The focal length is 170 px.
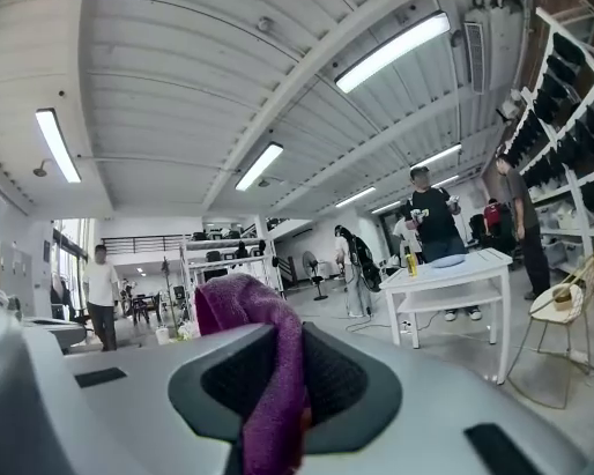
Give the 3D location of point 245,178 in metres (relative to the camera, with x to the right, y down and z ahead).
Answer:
(-0.819, -0.947, 2.653)

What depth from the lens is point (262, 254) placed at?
405.5cm

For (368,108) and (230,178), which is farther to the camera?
(230,178)

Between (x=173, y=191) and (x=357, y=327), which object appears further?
(x=173, y=191)

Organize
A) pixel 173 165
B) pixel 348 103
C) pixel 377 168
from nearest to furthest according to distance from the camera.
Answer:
1. pixel 348 103
2. pixel 173 165
3. pixel 377 168

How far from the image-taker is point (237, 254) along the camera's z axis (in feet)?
11.922

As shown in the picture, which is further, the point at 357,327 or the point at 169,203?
the point at 169,203

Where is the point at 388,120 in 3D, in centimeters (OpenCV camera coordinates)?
(153.5, -194.1, 241.5)

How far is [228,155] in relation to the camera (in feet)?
8.320

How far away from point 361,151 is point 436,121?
5.354ft

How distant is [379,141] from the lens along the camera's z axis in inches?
108.35

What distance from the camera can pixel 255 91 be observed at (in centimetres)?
159.4

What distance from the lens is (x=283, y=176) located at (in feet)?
11.824

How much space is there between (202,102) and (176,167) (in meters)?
1.308

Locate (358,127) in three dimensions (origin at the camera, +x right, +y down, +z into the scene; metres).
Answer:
(1.019, -1.799, 2.520)

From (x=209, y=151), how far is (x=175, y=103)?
96.0 centimetres

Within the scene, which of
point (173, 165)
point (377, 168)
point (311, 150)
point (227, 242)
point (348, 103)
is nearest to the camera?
point (348, 103)

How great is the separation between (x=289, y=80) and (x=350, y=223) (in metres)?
4.443

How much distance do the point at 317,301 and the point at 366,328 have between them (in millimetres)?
2545

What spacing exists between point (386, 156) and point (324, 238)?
294.3cm

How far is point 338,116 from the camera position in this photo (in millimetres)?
2219

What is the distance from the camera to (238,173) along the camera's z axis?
3083mm

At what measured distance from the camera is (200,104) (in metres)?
1.530
